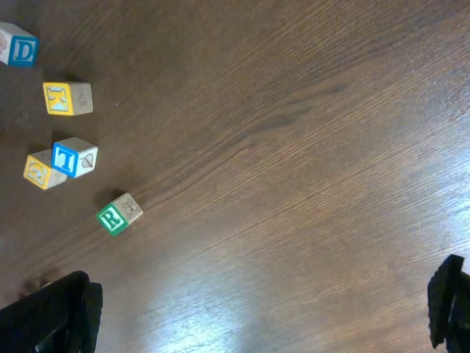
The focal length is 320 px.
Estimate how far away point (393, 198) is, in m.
0.297
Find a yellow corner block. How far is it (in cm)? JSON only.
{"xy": [57, 89], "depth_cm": 30.5}
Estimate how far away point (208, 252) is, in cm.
36.2
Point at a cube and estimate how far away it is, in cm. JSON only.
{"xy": [119, 214], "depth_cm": 33.7}
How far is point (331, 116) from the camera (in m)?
0.286
